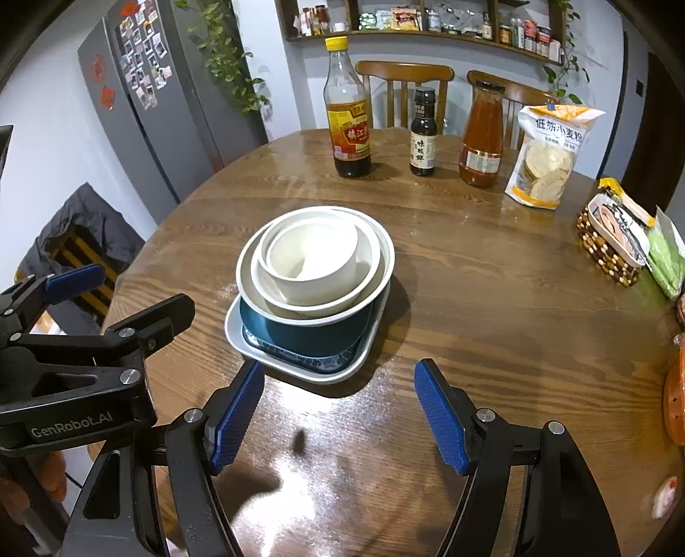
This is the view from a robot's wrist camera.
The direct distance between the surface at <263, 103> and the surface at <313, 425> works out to 151.4 cm.
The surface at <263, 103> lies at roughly 112.0 cm from the camera.
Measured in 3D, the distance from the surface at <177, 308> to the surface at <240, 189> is 42.4 cm.
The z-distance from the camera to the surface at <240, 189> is 46.1 cm.
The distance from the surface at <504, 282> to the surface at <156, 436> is 33.9 cm.
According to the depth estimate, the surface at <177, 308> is 11.0 cm from the camera.
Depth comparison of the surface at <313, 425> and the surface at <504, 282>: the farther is the surface at <504, 282>.
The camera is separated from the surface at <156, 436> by 6.6 cm.
